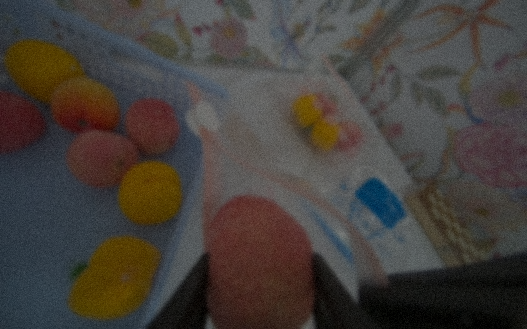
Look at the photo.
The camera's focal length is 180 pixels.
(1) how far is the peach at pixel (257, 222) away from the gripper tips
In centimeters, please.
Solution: I'd put it at 2.9 cm.
